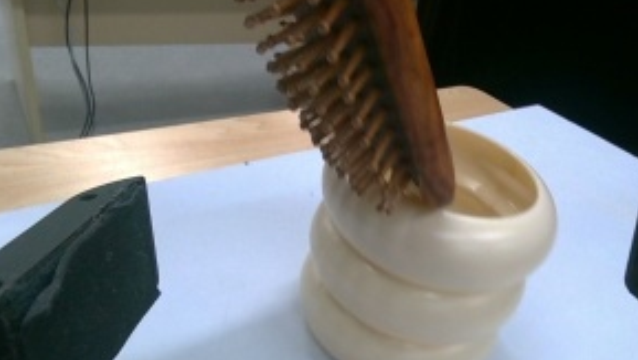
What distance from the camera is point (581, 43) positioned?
1.08 m

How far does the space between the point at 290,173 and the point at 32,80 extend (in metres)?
1.33

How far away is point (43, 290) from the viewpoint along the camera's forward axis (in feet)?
0.21

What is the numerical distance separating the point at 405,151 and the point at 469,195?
0.10 metres

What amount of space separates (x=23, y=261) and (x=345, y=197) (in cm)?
13.2

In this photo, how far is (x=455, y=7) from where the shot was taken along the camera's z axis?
4.406 feet

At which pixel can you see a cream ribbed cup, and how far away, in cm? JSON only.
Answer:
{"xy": [424, 261], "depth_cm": 17.2}

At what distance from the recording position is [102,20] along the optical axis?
1324 millimetres

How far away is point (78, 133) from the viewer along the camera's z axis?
149.7 centimetres

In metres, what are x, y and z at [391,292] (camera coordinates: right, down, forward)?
(0.029, 0.044, 0.187)

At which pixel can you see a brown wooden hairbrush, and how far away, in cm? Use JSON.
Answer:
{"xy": [358, 43], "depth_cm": 12.0}

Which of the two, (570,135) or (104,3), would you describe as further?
(104,3)

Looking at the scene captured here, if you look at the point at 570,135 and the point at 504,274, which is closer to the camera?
the point at 504,274

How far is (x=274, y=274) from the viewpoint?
0.27 meters

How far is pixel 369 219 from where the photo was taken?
0.583ft

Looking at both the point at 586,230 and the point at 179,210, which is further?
the point at 586,230

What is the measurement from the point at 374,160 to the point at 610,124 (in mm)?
1154

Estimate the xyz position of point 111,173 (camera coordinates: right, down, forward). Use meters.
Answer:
(-0.146, -0.005, 0.343)

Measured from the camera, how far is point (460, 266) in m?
0.17
